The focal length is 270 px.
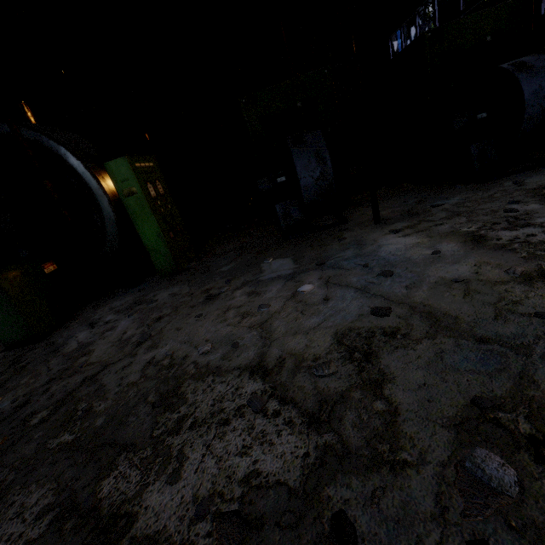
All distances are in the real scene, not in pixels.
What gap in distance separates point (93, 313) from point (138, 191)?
8.19 ft

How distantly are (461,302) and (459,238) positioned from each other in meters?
1.54

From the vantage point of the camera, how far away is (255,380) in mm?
2330

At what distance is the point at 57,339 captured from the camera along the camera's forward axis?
4.55 metres

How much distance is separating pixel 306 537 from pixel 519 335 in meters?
1.91

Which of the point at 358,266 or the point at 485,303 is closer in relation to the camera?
the point at 485,303

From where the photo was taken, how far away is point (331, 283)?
3.49 meters

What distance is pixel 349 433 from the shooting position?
1.68m

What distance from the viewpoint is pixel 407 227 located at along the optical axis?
14.5ft

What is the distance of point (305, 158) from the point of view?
16.6 feet

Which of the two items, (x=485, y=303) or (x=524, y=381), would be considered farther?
(x=485, y=303)

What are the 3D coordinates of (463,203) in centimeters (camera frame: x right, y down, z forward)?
(329, -119, 468)

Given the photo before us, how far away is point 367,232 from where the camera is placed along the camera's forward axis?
189 inches

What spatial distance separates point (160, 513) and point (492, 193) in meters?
6.07

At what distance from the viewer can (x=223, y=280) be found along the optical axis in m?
4.74

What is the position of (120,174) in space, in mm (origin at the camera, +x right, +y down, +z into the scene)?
(-2850, -1828, 5109)

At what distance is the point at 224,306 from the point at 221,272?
1451 millimetres

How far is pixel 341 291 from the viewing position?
323 cm

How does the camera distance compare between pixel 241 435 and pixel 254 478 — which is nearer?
pixel 254 478

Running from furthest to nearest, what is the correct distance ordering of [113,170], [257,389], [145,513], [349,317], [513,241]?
[113,170]
[513,241]
[349,317]
[257,389]
[145,513]

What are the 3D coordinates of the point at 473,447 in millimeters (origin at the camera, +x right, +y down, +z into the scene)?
(1047, 914, 1423)

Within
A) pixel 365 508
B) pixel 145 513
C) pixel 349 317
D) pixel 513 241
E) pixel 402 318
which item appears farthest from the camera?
pixel 513 241

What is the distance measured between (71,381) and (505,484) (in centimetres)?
396
